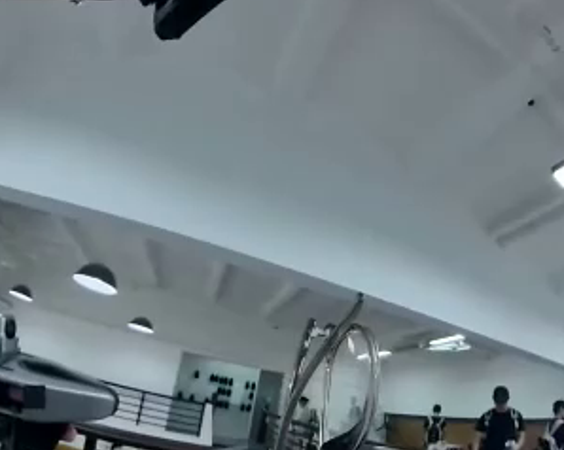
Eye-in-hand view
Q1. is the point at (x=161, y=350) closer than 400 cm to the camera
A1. No

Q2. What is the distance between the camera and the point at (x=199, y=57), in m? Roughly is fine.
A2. About 2.50 m

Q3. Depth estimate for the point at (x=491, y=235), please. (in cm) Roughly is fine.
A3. About 300 cm

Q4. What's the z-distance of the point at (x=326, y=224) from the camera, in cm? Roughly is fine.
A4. About 218 cm

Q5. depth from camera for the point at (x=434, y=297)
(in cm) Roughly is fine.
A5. About 220 cm

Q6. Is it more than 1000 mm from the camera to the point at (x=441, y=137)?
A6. Yes

